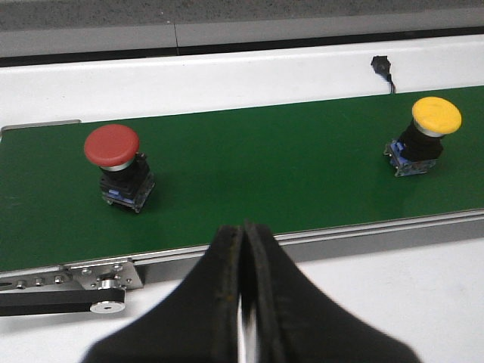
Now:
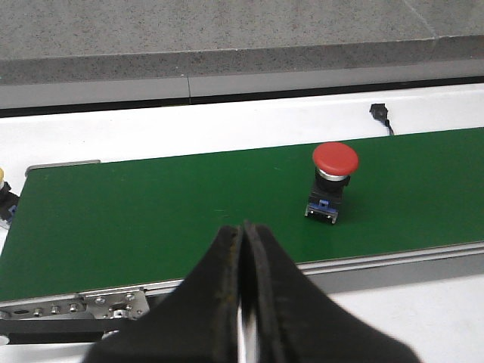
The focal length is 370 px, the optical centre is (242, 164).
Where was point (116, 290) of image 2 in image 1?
[102, 261]
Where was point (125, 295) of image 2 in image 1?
[113, 266]
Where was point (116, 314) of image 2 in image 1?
[104, 284]
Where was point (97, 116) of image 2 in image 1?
[76, 68]
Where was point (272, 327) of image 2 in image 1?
on the gripper
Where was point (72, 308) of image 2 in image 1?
[57, 280]
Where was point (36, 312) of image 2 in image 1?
[19, 285]
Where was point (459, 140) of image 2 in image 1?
[466, 98]
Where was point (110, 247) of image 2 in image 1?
[95, 216]
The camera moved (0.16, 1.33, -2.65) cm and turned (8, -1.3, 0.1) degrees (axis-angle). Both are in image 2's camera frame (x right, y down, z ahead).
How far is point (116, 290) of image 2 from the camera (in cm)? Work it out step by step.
In image 1: (102, 261)
Lens distortion: small
With the camera's turn undone = (102, 261) rotated by (-8, 1.3, -0.1) degrees = (105, 318)
Parallax in y = 318 - 290 = 28 px
Pixels from centre = 318 - 164 = 154 px
Depth = (focal length * move down - pixels from centre * move ahead) / parallax = (370 * 1.33 - 154 * (-2.65)) / 28 = (492.1 - (-408.1)) / 28 = 900.2 / 28 = 32.1 cm
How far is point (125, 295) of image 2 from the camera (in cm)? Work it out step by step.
In image 1: (113, 266)
Lens distortion: small
With the camera's turn undone = (113, 266) rotated by (-8, 1.3, -0.1) degrees = (116, 323)
Parallax in y = 323 - 295 = 28 px
Pixels from centre = 323 - 164 = 159 px
Depth = (focal length * move down - pixels from centre * move ahead) / parallax = (370 * 1.33 - 159 * (-2.65)) / 28 = (492.1 - (-421.35)) / 28 = 913.45 / 28 = 32.6 cm
